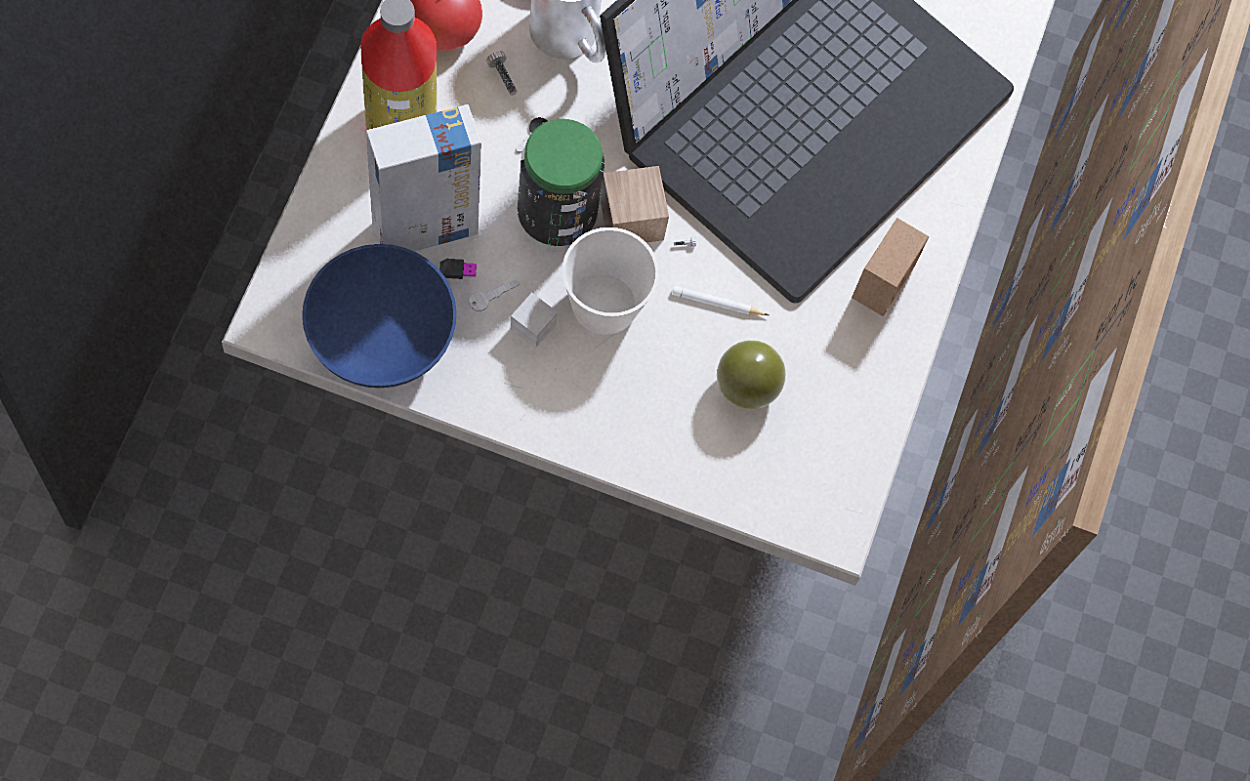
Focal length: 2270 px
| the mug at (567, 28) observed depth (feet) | 7.1 |
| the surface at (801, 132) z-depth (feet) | 7.2 |
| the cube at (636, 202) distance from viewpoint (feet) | 6.9 |
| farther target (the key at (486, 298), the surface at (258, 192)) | surface at (258, 192) |
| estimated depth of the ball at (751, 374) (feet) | 6.7 |
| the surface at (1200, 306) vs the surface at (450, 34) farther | surface at (1200, 306) |
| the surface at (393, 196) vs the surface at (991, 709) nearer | surface at (393, 196) |
